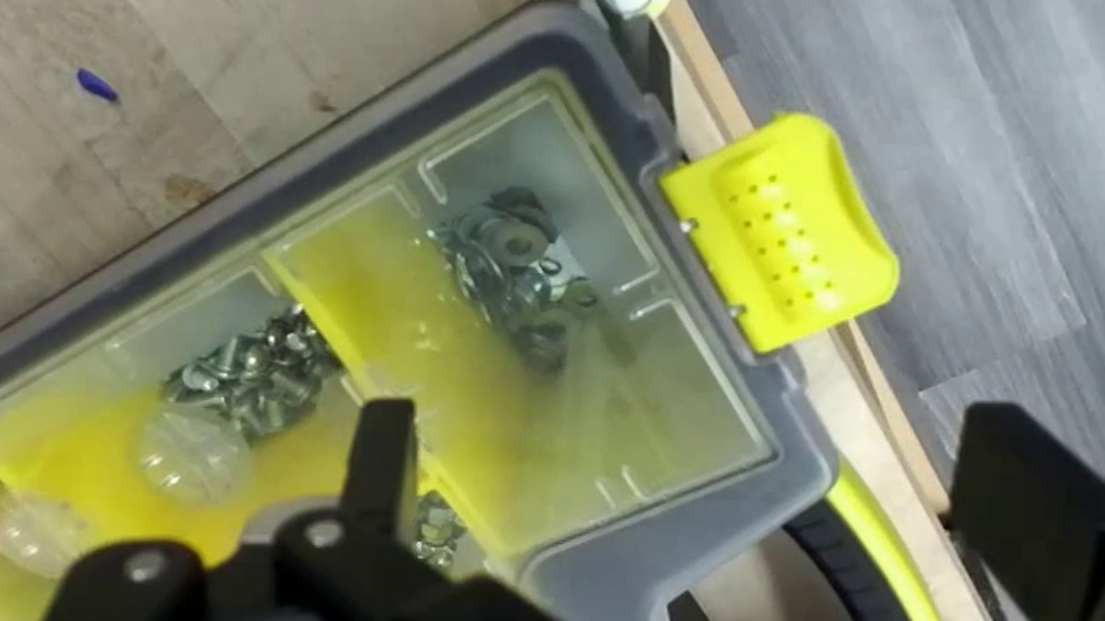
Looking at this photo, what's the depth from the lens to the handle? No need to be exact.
about 30 centimeters
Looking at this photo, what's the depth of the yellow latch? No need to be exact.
about 21 centimeters
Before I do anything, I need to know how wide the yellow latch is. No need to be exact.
about 3 centimeters
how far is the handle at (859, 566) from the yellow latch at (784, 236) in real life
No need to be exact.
about 14 centimeters
